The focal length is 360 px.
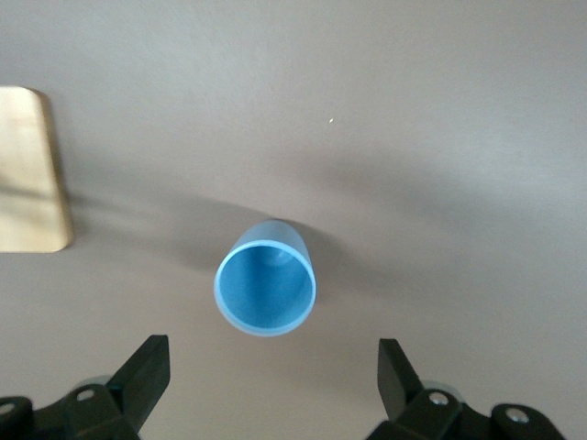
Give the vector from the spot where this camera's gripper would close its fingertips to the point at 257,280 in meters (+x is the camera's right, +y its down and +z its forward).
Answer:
(-0.028, -0.008, 0.182)

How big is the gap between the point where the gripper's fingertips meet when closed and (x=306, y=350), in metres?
0.254

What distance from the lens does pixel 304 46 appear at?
31.8 cm

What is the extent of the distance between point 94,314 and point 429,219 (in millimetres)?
375

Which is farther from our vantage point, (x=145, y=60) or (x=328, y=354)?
(x=328, y=354)

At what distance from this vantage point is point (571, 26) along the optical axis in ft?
1.035

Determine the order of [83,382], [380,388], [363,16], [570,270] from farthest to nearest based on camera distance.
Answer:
[83,382]
[570,270]
[363,16]
[380,388]

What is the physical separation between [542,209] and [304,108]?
0.867 feet

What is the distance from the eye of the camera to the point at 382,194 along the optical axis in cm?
35.6

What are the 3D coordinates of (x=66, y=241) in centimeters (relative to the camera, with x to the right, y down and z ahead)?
(-23.5, 1.8, 36.0)

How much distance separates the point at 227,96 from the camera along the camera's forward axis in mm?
329

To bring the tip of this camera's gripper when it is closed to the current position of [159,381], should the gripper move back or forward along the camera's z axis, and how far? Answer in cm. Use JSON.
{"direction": "back", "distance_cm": 2.3}

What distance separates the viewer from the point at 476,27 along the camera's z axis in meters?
0.315

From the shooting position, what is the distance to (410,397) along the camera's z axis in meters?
0.113

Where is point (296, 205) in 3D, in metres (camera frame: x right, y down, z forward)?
(0.000, -0.018, 0.358)

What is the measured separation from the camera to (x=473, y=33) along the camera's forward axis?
316 mm

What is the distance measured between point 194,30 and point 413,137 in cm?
22.3

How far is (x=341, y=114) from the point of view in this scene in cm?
33.4

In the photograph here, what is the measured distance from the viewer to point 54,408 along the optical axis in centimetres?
10.6

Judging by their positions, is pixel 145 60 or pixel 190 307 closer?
pixel 145 60

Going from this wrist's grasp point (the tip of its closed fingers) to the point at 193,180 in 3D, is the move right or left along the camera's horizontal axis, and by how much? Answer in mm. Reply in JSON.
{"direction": "left", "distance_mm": 91}

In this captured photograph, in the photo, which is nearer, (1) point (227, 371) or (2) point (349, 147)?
(2) point (349, 147)

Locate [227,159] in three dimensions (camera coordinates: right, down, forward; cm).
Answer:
(-6.7, -6.2, 34.5)

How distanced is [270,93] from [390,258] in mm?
205

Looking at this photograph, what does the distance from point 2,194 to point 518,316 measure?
55.3 centimetres

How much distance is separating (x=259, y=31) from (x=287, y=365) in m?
0.348

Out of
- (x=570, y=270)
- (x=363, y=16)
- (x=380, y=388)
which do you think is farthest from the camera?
(x=570, y=270)
